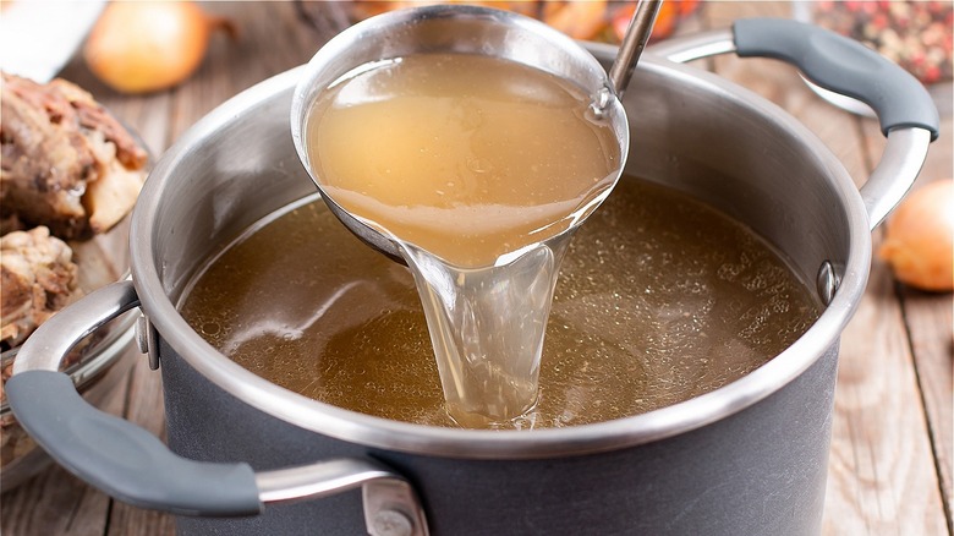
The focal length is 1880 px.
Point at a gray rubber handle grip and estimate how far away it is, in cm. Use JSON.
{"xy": [126, 454], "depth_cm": 57.1}
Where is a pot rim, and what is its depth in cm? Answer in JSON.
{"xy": [497, 441], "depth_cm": 56.7}
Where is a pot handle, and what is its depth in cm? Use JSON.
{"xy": [844, 80], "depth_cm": 73.5}
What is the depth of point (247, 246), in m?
0.793
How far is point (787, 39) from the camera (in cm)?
75.5
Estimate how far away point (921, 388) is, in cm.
87.0
